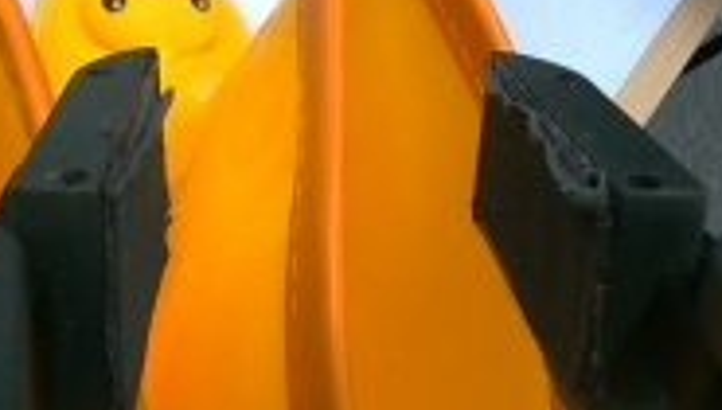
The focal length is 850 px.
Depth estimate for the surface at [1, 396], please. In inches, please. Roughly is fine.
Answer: 2 inches
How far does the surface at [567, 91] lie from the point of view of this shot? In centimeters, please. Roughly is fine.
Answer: 10 centimeters
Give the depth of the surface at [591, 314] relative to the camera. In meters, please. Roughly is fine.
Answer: 0.08 meters
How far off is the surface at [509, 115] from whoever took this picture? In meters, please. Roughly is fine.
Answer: 0.10 meters
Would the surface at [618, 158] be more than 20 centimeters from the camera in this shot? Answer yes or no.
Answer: no
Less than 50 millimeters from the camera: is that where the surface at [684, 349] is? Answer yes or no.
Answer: no
